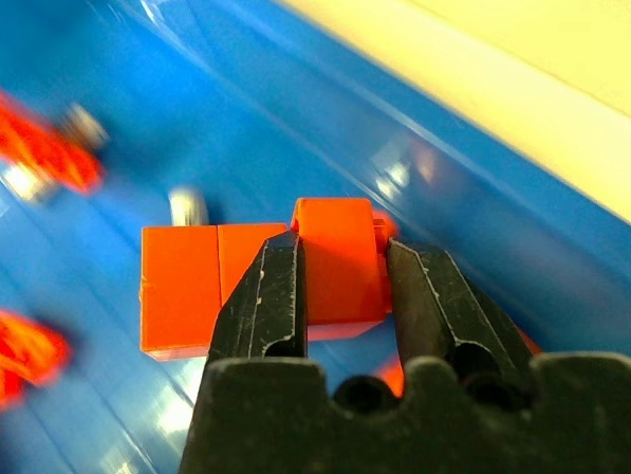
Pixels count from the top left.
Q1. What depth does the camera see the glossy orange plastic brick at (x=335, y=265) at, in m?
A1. 0.106 metres.

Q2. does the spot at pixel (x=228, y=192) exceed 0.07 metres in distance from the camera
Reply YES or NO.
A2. YES.

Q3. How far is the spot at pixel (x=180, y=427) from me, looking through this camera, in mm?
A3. 146 millimetres.

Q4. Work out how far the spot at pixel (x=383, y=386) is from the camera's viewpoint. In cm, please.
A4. 6.3 centimetres.

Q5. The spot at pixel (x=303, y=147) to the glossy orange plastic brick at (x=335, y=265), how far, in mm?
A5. 78 millimetres.

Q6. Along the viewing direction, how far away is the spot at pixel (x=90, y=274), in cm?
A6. 17.2 centimetres.

